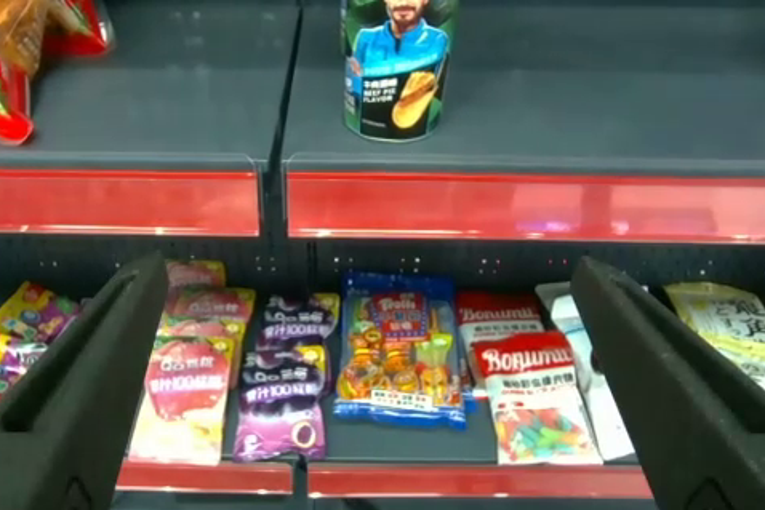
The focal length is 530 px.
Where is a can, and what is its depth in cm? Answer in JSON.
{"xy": [396, 31], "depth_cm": 28.8}
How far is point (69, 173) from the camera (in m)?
0.317
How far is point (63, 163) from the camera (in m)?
0.317
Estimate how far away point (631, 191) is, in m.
0.313
